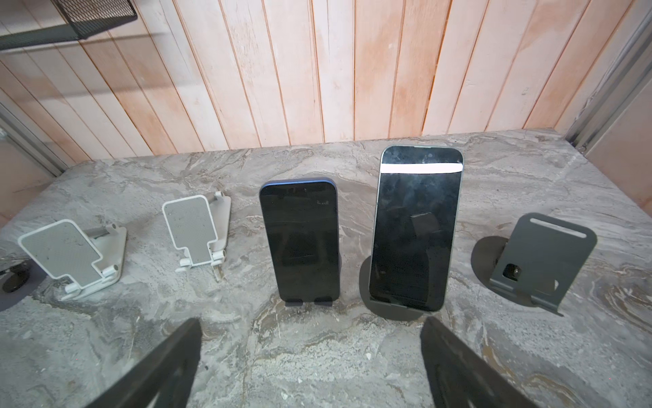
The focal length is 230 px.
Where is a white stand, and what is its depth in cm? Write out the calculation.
Location: (75, 254)
Endpoints: (65, 219), (94, 292)
Span in pixels = √((94 - 65)² + (292 - 219)²) = 79 px
Real span ≈ 10.9 cm
Depth = focal length × real span / span in pixels = 230 × 10.9 / 79 = 31.7 cm
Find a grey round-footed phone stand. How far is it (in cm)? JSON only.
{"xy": [390, 312], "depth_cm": 26.9}
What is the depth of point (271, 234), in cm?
22.6
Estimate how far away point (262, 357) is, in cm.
25.7
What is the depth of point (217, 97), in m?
0.46
